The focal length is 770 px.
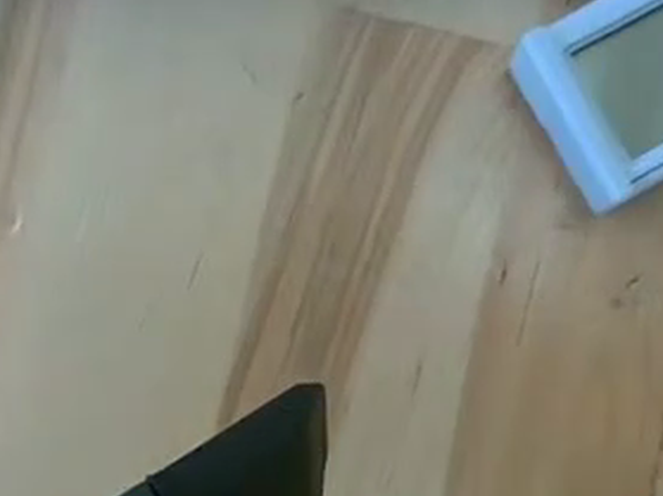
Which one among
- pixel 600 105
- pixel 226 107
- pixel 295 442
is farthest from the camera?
pixel 226 107

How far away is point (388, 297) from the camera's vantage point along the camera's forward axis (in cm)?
14.7

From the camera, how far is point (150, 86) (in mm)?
154

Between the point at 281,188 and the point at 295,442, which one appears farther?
the point at 281,188

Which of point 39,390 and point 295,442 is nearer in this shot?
point 295,442

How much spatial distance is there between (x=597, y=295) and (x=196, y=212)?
0.259 feet

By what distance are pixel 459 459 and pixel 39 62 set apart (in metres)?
0.110

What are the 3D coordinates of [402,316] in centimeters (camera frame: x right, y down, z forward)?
(1.4, 1.3, 14.7)

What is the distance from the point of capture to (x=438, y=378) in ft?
0.477

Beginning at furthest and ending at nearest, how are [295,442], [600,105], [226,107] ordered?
[226,107] → [600,105] → [295,442]

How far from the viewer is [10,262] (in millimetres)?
154

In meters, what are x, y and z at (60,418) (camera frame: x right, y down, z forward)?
(-0.050, 0.032, 0.151)

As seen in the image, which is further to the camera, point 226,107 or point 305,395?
point 226,107

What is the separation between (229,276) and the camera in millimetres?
150

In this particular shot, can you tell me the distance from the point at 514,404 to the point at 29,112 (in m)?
0.108

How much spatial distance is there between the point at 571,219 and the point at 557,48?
0.108 ft

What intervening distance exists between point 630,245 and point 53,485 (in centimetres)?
11.9

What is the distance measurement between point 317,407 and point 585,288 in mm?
70

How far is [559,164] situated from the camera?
0.480ft

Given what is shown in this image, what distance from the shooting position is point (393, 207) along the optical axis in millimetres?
148

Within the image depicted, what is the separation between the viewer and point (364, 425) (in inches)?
5.75

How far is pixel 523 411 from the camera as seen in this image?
144 mm

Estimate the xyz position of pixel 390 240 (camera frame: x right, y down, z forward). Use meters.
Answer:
(0.012, -0.001, 0.148)
